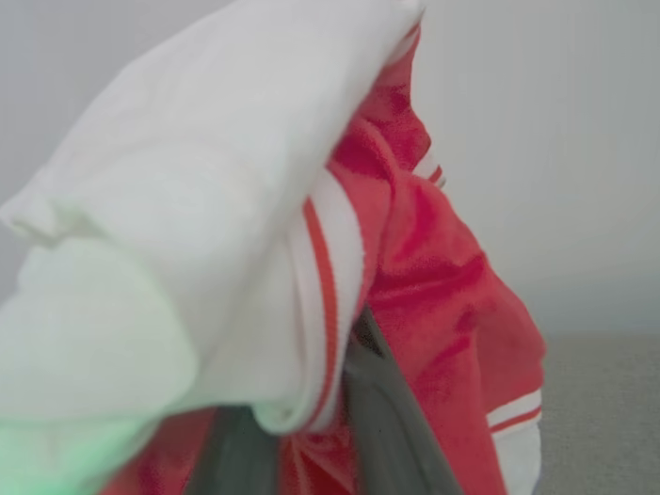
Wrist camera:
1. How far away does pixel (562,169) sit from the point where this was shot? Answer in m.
approx. 0.435 metres
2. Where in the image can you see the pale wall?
(654,82)
